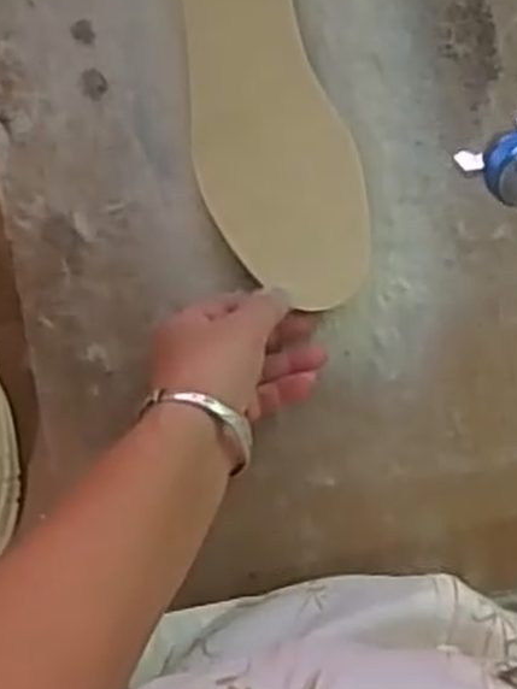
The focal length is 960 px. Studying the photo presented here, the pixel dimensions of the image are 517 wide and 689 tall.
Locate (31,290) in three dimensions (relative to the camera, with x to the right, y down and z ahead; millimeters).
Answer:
(-136, -32, 574)

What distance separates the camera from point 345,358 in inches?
22.83

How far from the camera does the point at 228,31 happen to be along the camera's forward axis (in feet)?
1.84

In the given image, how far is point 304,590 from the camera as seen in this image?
1.662 ft

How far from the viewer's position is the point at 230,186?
1.838ft

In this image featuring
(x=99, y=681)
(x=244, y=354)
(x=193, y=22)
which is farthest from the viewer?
(x=193, y=22)

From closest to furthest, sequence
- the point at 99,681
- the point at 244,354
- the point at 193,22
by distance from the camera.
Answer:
the point at 99,681 → the point at 244,354 → the point at 193,22

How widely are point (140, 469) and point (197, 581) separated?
0.513 feet

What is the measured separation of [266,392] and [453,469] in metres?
0.12

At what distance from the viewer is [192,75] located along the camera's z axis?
0.56 m

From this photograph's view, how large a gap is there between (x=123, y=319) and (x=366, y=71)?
20.9 cm

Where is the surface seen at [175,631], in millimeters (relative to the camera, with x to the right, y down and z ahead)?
(-45, 155, 531)

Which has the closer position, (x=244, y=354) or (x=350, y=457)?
(x=244, y=354)

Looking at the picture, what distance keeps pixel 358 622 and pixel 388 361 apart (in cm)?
18.4

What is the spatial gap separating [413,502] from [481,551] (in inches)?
1.97

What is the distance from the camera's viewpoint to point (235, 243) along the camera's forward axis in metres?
0.56

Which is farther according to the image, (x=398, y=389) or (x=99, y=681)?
(x=398, y=389)

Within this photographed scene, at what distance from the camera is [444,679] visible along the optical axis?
1.006 feet

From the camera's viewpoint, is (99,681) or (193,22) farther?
(193,22)

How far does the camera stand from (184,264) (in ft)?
1.89

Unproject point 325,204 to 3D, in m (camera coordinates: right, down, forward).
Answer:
(0.040, -0.083, 0.565)

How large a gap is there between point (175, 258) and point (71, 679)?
26.5cm

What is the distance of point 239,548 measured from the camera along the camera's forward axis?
0.58 meters
